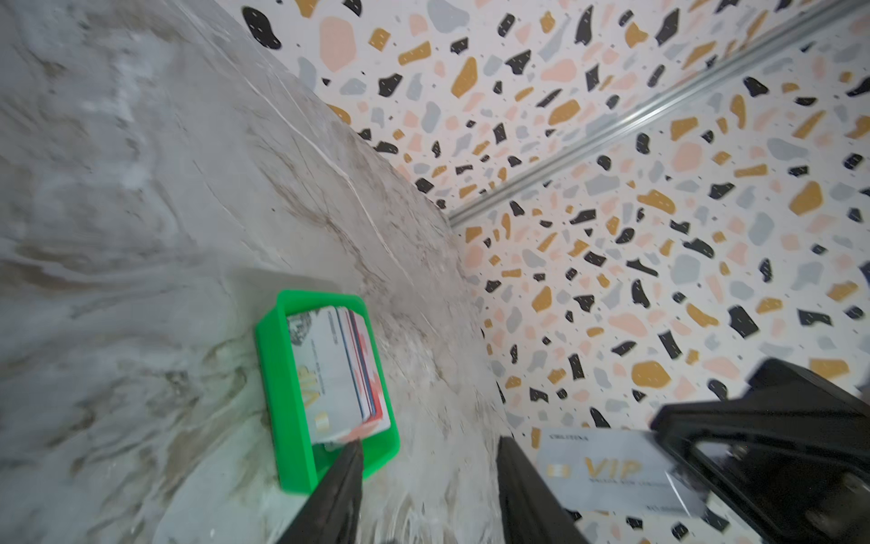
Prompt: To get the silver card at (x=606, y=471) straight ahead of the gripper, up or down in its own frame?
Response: down

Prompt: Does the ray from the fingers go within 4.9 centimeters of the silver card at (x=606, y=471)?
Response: No

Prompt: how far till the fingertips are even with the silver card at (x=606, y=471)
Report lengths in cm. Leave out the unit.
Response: 3.2

